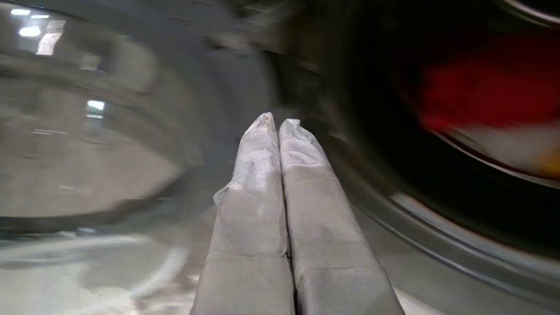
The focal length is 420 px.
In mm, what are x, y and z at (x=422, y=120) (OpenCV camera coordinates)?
(188, -51, 587)

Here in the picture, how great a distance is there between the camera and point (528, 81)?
1.690ft

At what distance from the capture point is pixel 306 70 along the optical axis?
18.27 inches

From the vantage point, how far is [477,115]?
55.1 cm

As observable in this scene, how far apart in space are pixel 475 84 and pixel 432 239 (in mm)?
214

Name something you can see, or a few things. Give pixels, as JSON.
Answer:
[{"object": "open glass door", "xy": [2, 118]}]

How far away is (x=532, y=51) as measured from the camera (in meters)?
0.529

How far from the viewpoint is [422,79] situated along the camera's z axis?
0.593 m

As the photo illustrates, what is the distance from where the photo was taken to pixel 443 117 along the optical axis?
0.575 m

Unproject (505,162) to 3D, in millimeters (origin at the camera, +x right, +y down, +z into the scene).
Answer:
(294, 7, 584)

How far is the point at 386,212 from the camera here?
61.2 centimetres

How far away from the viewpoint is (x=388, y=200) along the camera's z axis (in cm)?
60.5

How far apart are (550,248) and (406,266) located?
0.750 feet
